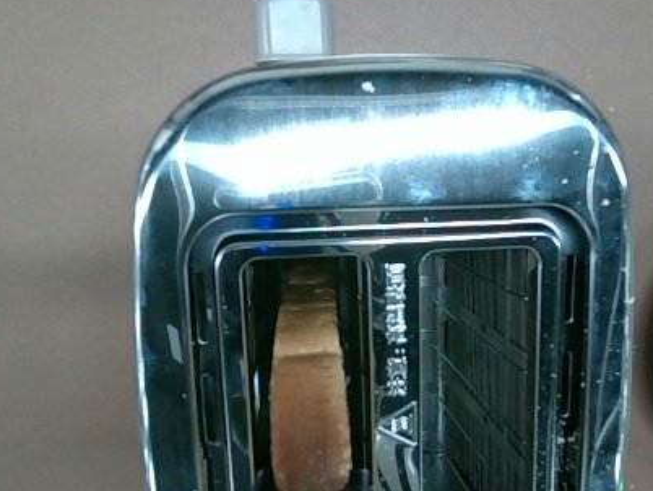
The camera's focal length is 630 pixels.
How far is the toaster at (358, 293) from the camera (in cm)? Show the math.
Actual span ≈ 15.0 cm
Opposite edges: (135, 269), (631, 323)
Span in pixels = √((631 - 135)² + (323 - 269)²) = 499 px
Depth = focal length × actual span / span in pixels = 630 × 15.0 / 499 = 18.9 cm
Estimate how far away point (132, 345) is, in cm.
36.3
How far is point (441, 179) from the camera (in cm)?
17.8
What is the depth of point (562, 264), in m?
0.190
